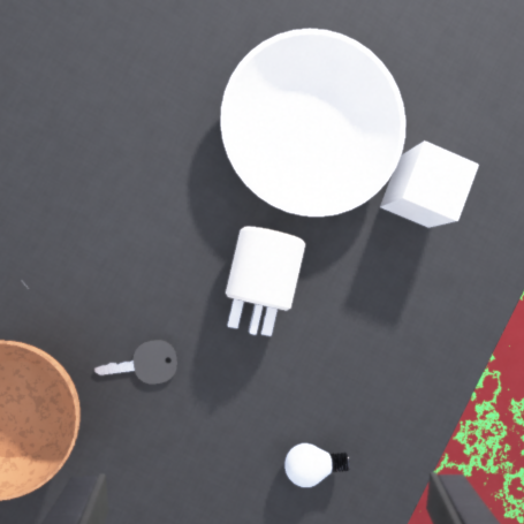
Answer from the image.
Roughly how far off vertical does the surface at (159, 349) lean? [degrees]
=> 90 degrees
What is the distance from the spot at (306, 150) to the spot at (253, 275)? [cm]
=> 9.8 cm
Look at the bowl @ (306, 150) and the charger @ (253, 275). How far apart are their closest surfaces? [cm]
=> 1.5 cm
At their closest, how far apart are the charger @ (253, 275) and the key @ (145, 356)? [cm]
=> 3.7 cm
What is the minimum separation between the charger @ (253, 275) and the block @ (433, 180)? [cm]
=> 6.2 cm
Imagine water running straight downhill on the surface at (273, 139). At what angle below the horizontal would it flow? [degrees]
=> 0 degrees
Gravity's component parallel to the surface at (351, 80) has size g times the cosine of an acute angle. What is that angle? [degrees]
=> 50 degrees
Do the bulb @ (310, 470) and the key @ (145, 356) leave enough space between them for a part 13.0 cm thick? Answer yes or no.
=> no
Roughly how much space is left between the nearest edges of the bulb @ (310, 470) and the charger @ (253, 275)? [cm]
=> 7.2 cm
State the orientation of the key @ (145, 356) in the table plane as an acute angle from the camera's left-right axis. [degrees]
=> 7 degrees
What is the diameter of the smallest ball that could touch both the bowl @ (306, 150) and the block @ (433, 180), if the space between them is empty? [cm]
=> 0.6 cm
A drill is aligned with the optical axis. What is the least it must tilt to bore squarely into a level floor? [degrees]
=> 8 degrees
